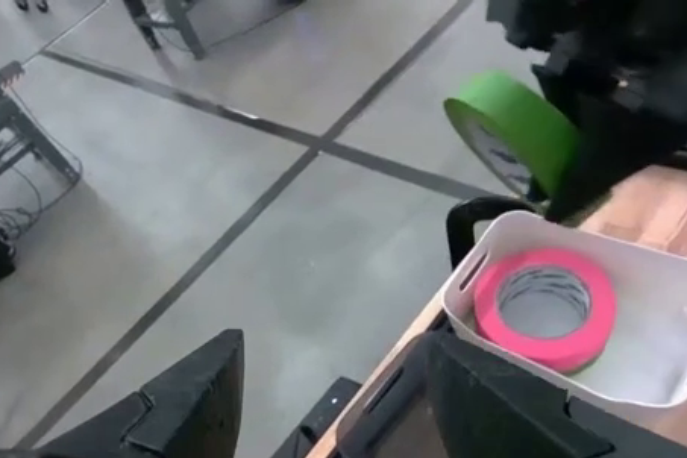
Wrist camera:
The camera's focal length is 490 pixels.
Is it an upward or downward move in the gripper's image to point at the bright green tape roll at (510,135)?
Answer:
up
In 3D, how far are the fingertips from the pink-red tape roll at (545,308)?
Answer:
44.5 centimetres
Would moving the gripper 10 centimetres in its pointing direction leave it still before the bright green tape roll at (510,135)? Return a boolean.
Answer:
true
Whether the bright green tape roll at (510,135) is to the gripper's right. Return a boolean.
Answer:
true
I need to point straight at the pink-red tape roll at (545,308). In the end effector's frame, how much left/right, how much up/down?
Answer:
23.8 centimetres to the right, 13.9 centimetres down
